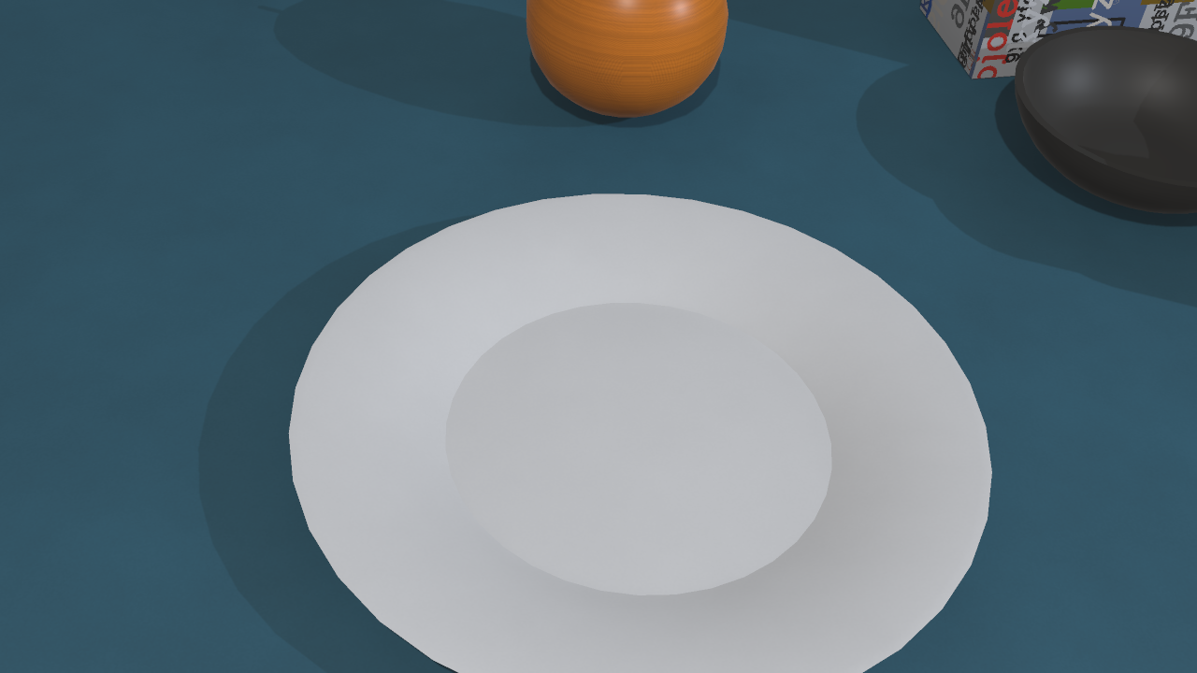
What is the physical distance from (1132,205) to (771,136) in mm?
132

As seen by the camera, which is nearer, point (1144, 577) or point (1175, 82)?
point (1144, 577)

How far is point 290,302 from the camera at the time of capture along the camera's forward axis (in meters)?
0.415

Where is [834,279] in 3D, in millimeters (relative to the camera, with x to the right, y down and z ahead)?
(76, -18, 416)

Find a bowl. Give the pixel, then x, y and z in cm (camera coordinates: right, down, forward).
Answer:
(1116,113), at (20.5, -8.8, 51.0)

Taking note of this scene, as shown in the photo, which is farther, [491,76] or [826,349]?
[491,76]

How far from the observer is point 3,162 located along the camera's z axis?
0.459 metres

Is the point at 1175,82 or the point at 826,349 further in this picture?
the point at 1175,82

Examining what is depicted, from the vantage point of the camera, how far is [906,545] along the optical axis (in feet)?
1.122

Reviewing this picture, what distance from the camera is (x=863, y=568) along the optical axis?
0.337 meters

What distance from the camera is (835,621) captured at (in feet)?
1.062

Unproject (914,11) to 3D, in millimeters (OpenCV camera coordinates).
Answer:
(139, -144, 570)

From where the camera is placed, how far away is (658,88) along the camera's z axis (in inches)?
18.36

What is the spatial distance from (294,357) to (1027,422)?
0.226 m

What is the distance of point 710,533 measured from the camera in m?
0.352

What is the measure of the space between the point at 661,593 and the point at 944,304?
0.157 m

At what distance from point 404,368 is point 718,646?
0.127 metres

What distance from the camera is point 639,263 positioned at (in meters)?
0.423
